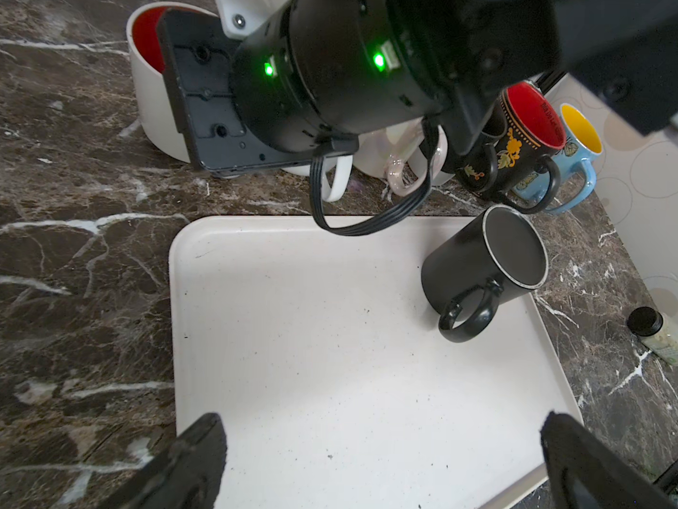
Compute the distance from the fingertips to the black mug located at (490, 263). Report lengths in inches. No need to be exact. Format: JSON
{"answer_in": 8}
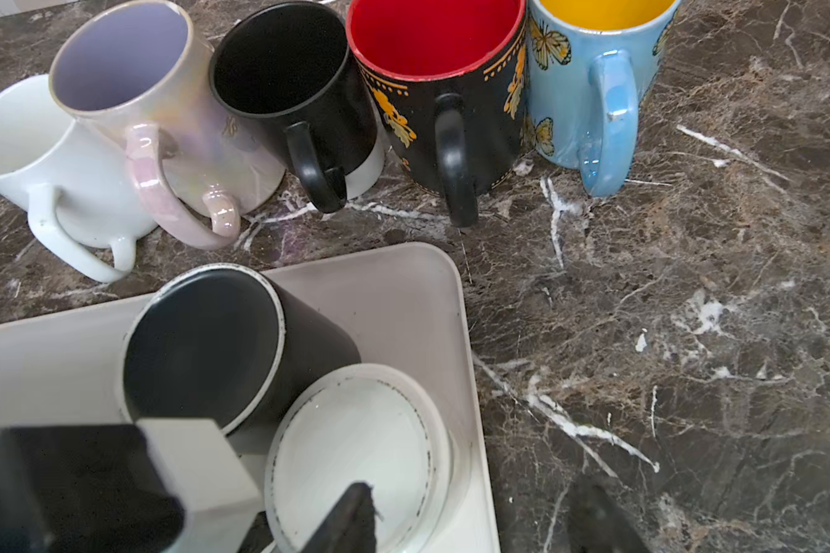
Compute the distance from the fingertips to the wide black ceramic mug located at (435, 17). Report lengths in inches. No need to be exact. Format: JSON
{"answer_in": 11}
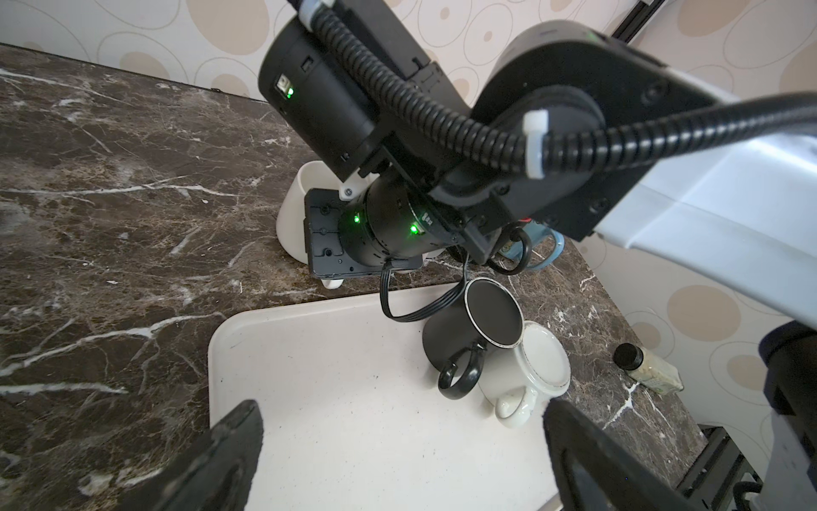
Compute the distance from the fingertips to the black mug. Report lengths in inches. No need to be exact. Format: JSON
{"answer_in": 8}
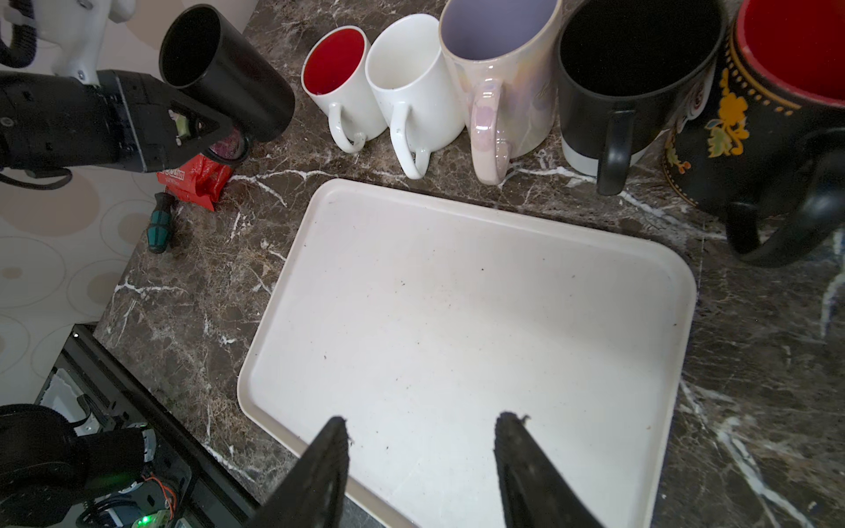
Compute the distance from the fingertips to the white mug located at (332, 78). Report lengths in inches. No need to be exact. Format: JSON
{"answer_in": 15}
